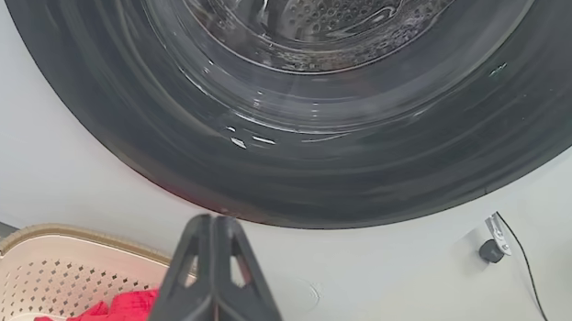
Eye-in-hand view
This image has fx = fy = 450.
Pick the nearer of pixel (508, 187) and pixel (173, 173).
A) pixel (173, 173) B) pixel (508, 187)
A
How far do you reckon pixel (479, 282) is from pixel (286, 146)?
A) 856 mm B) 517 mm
A
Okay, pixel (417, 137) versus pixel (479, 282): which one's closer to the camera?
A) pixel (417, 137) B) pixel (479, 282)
A
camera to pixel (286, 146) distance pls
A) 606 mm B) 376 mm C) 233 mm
B
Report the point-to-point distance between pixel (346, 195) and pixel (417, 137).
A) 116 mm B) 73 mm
B
